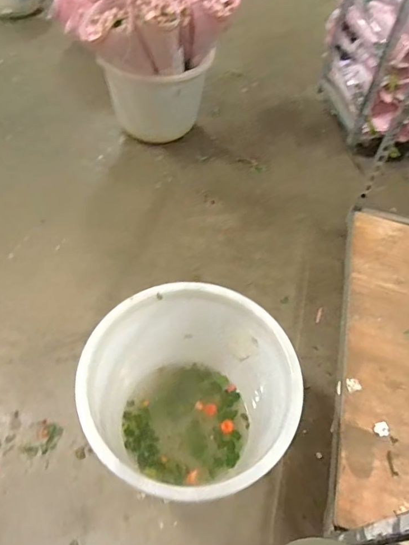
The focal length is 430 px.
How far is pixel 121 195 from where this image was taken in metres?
2.20

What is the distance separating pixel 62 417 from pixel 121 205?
1.08 m

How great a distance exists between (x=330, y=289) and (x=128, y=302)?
1023mm

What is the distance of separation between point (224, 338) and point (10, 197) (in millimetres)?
1328

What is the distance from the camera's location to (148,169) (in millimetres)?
2319

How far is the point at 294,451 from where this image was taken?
1449 millimetres

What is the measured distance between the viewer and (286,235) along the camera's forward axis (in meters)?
2.19

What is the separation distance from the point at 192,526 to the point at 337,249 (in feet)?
4.46

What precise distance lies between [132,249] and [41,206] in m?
0.49

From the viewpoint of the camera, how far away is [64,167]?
7.240 feet

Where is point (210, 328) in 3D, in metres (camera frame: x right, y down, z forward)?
(0.020, 0.196, 1.505)

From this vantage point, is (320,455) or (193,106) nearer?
(320,455)

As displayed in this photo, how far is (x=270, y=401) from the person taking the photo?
1331mm

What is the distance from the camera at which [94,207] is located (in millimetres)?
2127

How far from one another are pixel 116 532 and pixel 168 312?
693 mm

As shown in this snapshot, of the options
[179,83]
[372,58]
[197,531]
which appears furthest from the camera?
[372,58]

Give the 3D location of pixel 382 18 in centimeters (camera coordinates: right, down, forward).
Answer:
(83.0, -118.3, 200.6)

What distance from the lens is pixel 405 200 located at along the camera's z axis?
2.18m

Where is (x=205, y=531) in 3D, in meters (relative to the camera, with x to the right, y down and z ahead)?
(0.002, 0.775, 1.283)

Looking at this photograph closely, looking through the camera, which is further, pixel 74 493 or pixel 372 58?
pixel 372 58

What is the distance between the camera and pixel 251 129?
7.953 ft

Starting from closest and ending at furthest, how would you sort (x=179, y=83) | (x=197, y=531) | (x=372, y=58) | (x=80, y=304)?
(x=197, y=531)
(x=80, y=304)
(x=179, y=83)
(x=372, y=58)
